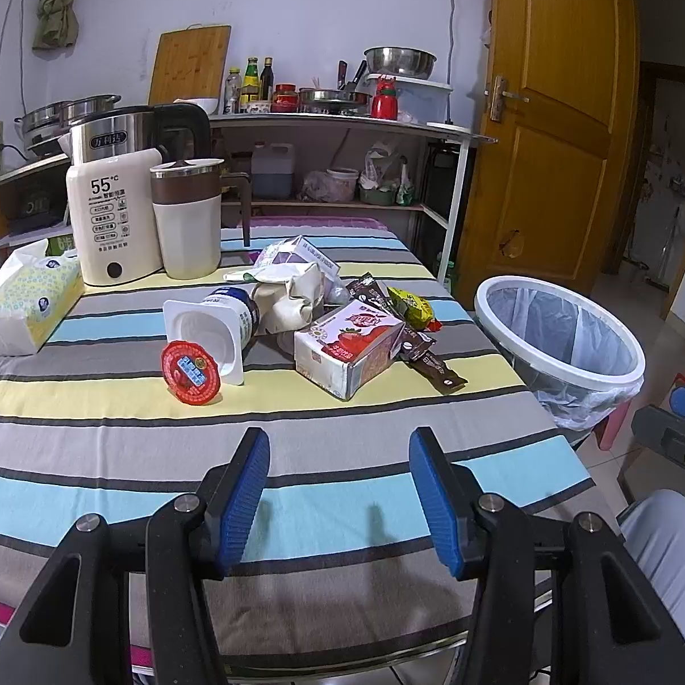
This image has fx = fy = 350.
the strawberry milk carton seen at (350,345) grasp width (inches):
3.1
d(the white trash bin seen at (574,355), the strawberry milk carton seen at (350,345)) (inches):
15.7
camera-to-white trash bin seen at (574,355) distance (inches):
17.4
